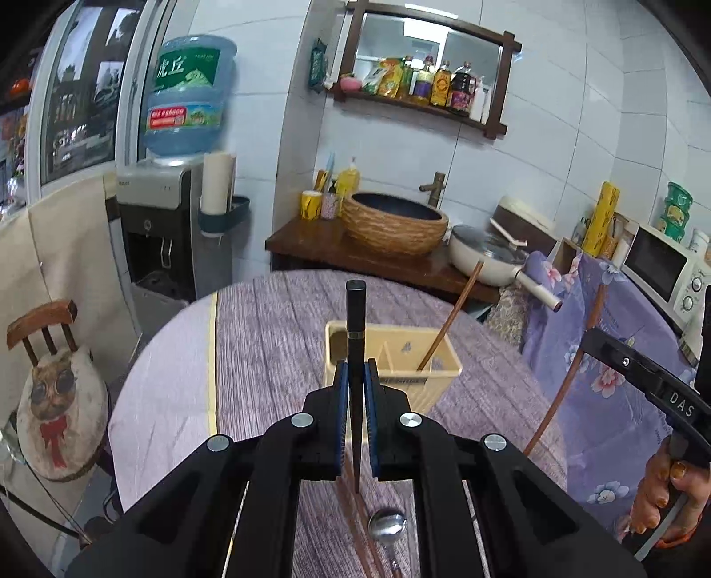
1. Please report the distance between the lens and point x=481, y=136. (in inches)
Approx. 36.7 in
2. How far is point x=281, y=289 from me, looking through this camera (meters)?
Approx. 0.597 m
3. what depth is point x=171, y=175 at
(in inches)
Approx. 20.6 in
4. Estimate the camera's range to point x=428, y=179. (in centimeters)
Approx. 107.5 cm
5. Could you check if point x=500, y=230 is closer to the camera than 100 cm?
Yep
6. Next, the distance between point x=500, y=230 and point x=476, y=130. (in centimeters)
Approx. 50.7 cm
